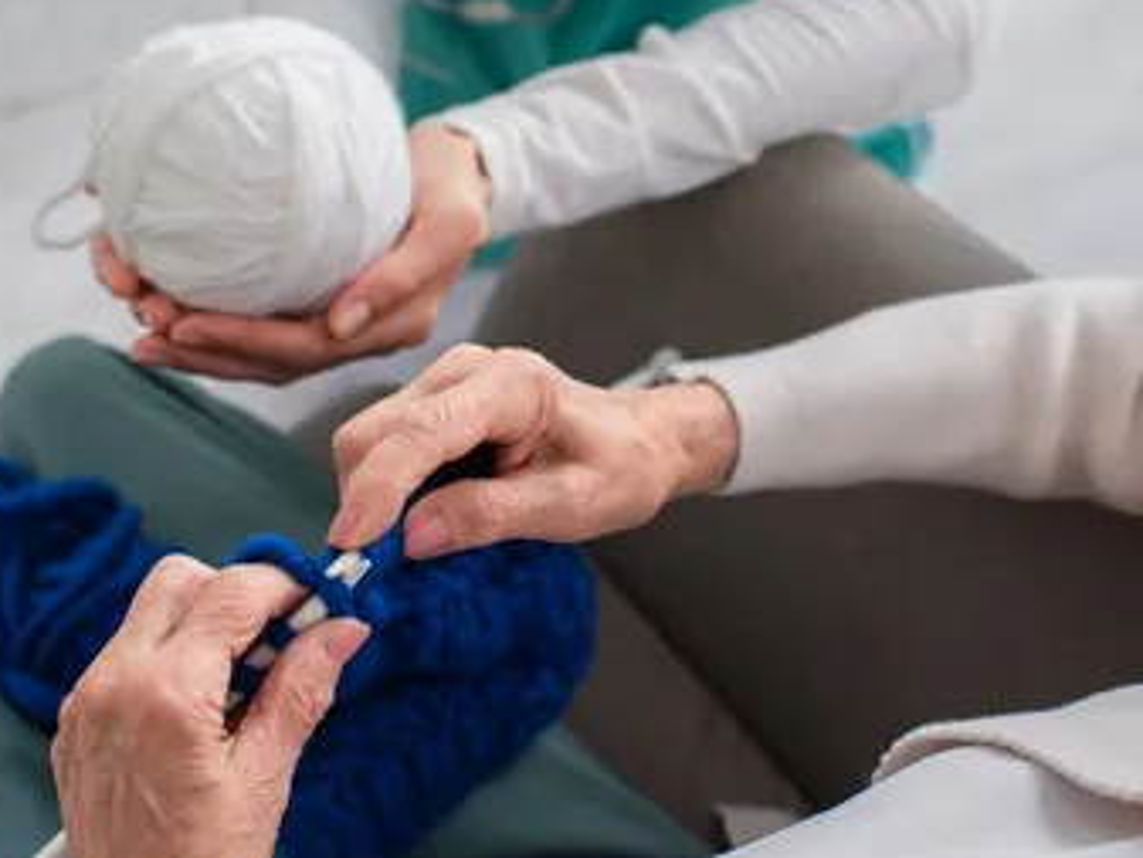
straight-line distance the white yarn ball near <249, 164> to point <883, 276> (centimeters): 30
straight-line distance point <934, 401> to point <778, 384> (centimeters): 7
lens-to-white yarn ball near <249, 164> distance (centimeters): 130
point <883, 276> depth (centimeters): 140
